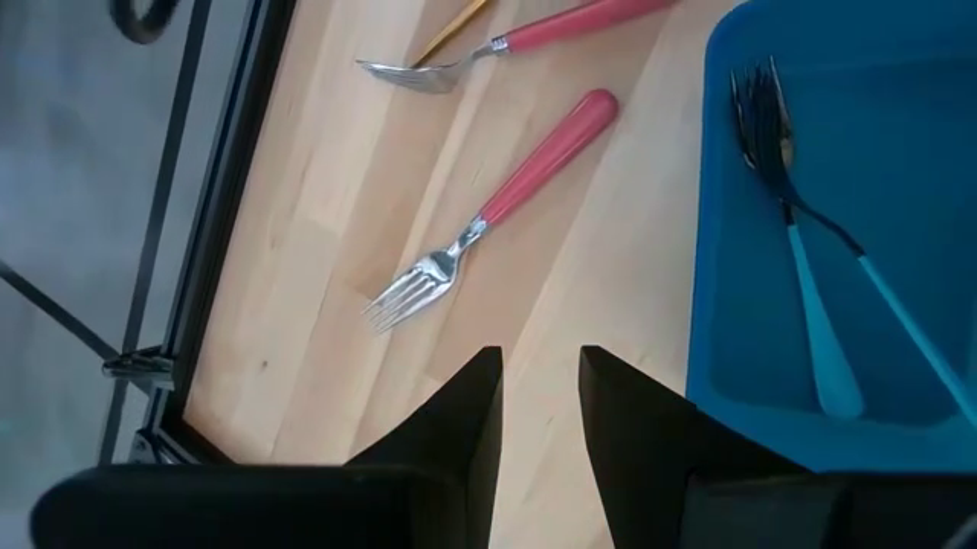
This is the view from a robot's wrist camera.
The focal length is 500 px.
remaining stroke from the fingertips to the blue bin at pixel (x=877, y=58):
141 mm
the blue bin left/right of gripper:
Right
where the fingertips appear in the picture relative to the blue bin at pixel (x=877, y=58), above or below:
Below
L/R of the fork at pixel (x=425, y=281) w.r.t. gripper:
Left
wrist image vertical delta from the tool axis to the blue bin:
Up: 74 mm
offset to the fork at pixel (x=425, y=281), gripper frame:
Left: 54 mm; down: 54 mm; forward: 203 mm
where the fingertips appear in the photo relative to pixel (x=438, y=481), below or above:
Above
